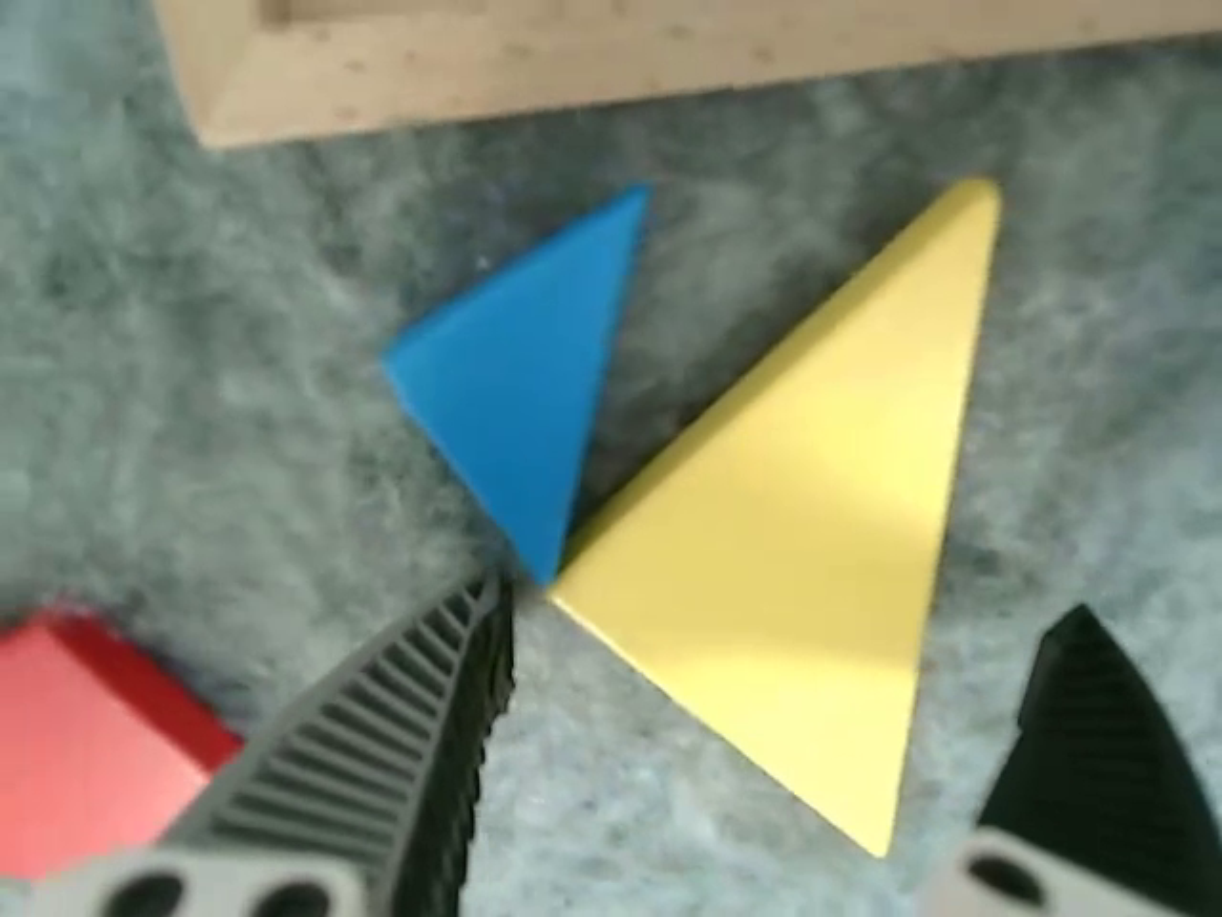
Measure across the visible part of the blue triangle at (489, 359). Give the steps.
Actual size ≈ 2.2 cm
Edge pixels: (400, 338), (600, 387)
Apparent size = √((600 − 400)² + (387 − 338)²) = 206 px
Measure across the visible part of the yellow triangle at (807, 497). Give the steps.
Actual size ≈ 3.7 cm
Edge pixels: (645, 469), (946, 521)
Apparent size = √((946 − 645)² + (521 − 469)²) = 305 px
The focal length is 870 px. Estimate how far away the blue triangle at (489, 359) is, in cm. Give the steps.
Depth = focal length × actual size ÷ apparent size = 870 × 2.2 ÷ 206 = 9.3 cm
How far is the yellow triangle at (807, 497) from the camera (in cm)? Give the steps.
Depth = focal length × actual size ÷ apparent size = 870 × 3.7 ÷ 305 = 10.6 cm
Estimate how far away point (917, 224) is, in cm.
9.3
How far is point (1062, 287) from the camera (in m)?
0.10
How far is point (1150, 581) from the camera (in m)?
0.12
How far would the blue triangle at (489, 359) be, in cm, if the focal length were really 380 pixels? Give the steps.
Depth = focal length × actual size ÷ apparent size = 380 × 2.2 ÷ 206 = 4.1 cm
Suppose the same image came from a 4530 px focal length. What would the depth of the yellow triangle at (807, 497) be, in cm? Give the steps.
Depth = focal length × actual size ÷ apparent size = 4530 × 3.7 ÷ 305 = 55.0 cm
